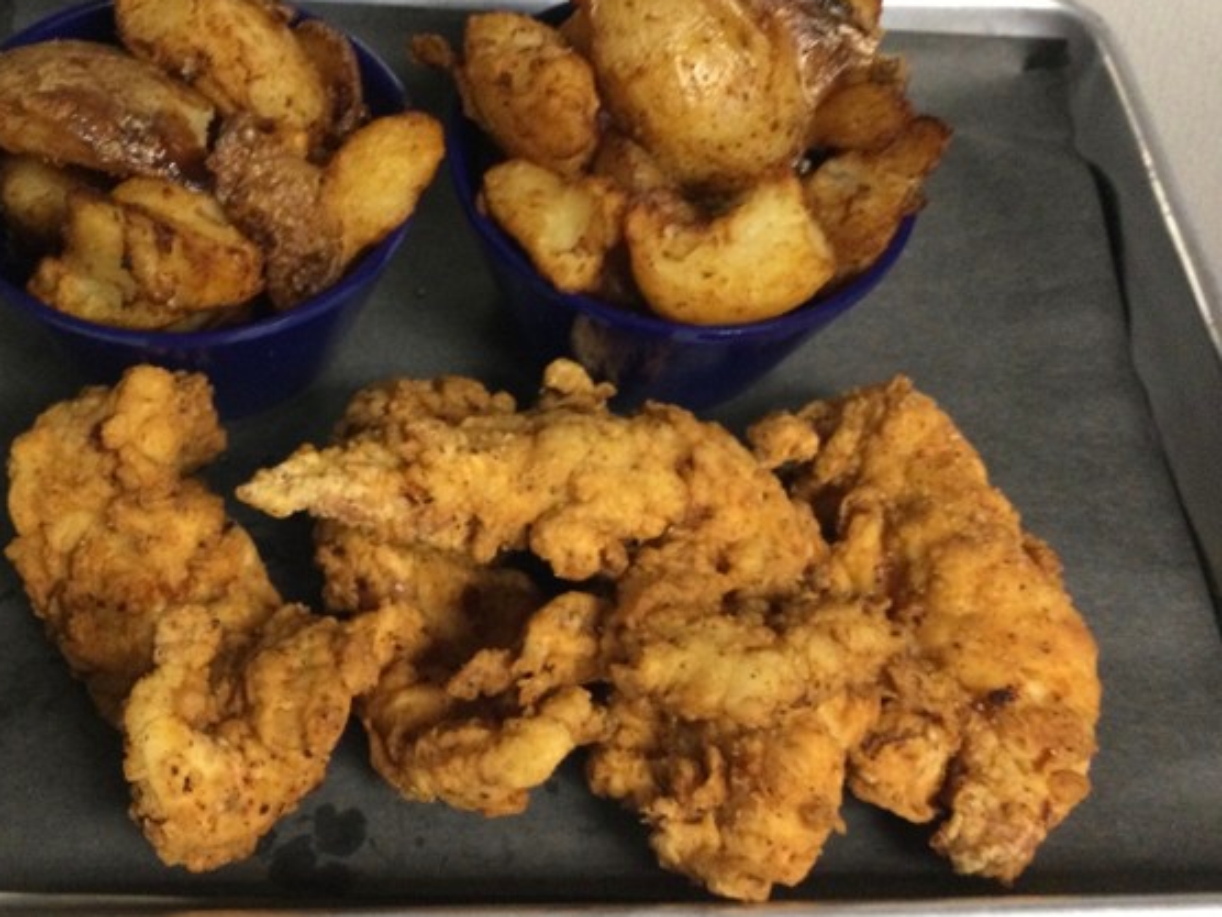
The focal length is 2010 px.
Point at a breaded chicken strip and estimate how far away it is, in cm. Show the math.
Pixel: (506, 480)
Endpoints: (238, 493), (700, 467)
Size in pixels = √((700 - 238)² + (493 - 467)²) = 463 px
True size ≈ 9.2 cm
Depth = focal length · true size / size in pixels = 2010 · 9.2 / 463 = 39.9 cm
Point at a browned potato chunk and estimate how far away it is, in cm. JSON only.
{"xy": [75, 111], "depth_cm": 39.4}
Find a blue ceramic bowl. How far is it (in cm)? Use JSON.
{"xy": [209, 352], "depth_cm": 41.3}
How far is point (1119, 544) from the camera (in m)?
0.455
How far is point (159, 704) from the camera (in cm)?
37.5
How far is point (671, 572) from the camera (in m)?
0.395
